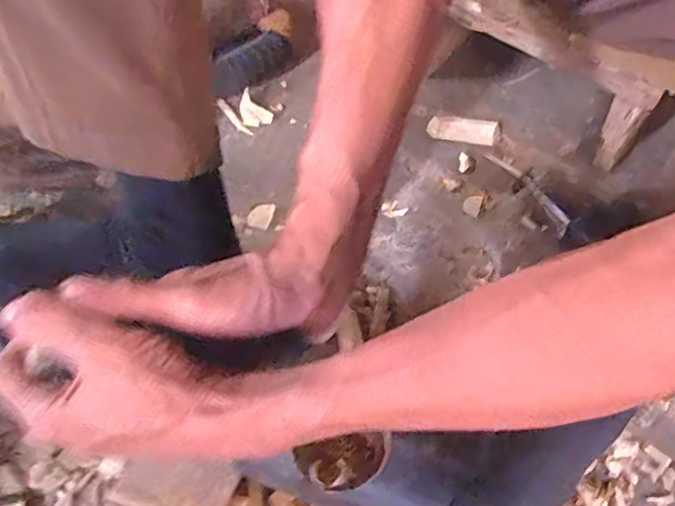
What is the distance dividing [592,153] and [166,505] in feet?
1.546

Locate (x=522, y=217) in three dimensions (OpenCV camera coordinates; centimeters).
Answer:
(17.1, -3.2, 52.3)

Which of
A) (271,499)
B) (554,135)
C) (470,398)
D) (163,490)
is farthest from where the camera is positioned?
(554,135)

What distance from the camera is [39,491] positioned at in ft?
1.449

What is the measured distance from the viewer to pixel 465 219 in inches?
21.06

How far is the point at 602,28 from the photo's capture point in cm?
42.1

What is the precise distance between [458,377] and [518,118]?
42.5 cm

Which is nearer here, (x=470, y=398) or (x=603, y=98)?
(x=470, y=398)

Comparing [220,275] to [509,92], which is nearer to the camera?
[220,275]

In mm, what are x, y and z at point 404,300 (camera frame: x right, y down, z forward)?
(61, 44, 514)

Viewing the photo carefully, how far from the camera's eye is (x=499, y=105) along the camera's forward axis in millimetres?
589

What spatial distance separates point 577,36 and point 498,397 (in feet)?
1.165

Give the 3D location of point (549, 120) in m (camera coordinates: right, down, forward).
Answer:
(0.215, -0.133, 0.578)

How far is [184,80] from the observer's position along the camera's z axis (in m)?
0.364

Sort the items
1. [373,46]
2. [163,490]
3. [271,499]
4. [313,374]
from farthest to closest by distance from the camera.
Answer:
[271,499] → [163,490] → [373,46] → [313,374]

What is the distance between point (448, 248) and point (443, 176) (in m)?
0.073

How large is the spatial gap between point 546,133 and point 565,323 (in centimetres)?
41.1

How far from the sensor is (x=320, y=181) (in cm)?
31.5

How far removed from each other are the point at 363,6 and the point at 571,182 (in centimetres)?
31.2

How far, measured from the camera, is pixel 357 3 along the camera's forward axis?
30.9 centimetres

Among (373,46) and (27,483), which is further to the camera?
(27,483)

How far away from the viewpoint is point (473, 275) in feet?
1.681

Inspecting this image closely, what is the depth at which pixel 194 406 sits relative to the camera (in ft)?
0.870
